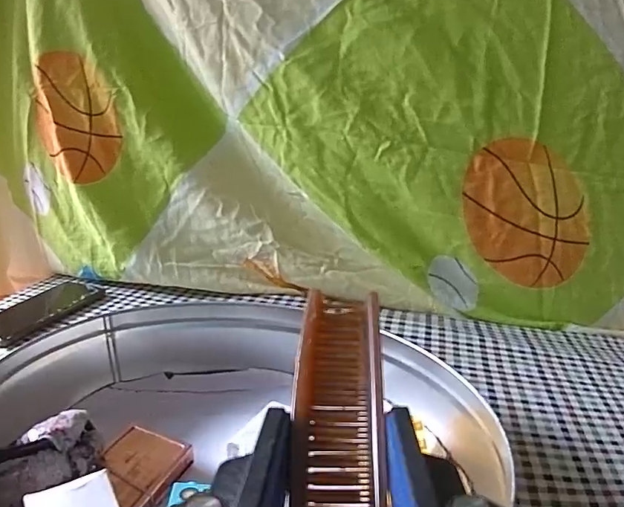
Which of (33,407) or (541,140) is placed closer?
(33,407)

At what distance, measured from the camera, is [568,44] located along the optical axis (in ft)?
1.240

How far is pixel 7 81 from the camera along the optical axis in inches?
18.45

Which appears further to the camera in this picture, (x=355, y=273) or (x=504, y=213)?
(x=355, y=273)

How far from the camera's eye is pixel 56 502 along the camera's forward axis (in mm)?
140

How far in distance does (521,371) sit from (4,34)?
0.731 m

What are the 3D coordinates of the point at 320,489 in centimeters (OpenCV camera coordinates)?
(0.2, 5.7, 9.9)

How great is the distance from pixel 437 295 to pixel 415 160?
156 millimetres

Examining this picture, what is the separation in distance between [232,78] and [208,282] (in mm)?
227

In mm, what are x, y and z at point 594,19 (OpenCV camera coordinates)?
(289, -258, 365)

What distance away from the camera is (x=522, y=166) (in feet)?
1.378

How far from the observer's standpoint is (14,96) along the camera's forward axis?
47.2cm

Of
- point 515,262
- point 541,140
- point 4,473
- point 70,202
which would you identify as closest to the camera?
point 4,473

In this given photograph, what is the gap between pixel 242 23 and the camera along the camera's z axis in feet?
1.382

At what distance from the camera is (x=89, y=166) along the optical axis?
475mm

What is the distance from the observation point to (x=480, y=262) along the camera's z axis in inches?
18.22

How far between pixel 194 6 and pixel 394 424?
0.466 m
